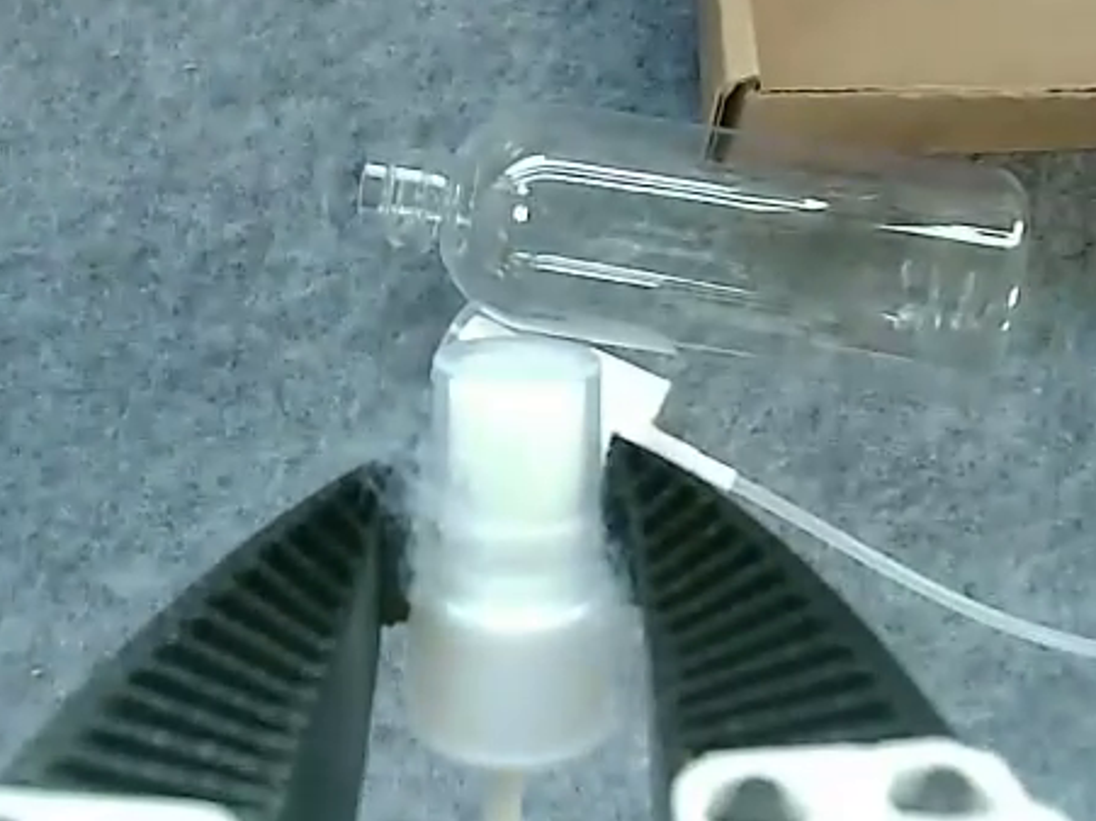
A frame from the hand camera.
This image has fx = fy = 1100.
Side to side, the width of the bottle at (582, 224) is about 44 mm.
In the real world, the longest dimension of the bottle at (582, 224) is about 129 mm.
